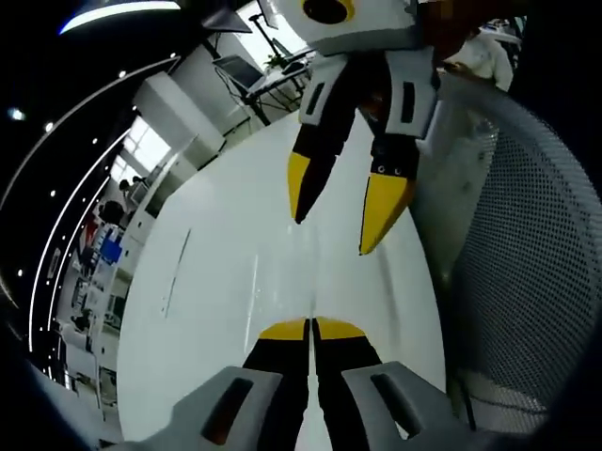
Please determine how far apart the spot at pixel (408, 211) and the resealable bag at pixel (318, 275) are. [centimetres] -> 15.0 centimetres
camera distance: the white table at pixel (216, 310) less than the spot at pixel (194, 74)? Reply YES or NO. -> YES
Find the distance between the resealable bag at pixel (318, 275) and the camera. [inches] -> 10.3 inches
